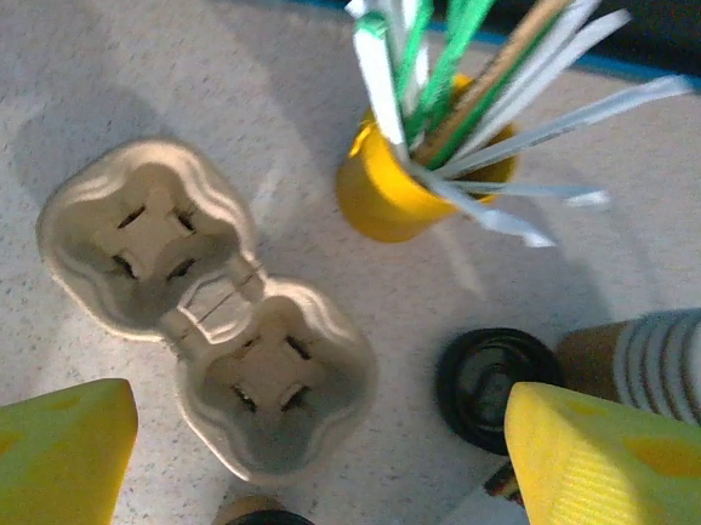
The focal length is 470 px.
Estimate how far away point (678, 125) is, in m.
0.498
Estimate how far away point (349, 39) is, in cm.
43.7
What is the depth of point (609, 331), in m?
0.344
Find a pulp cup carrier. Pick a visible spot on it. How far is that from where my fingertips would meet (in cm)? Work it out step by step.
Where the fingertips would meet: at (319, 406), depth ~ 9.3 cm
Pulp cup carrier: at (204, 296), depth ~ 26.8 cm
Ahead = object depth - fingertip depth = 26.8 - 9.3 = 17.5 cm
Right of the fingertips ~ -6.3 cm
Down from the fingertips ~ 0.2 cm
Distance = sqrt(ahead**2 + right**2 + down**2) = sqrt(17.5**2 + (-6.3)**2 + 0.2**2) = 18.6 cm
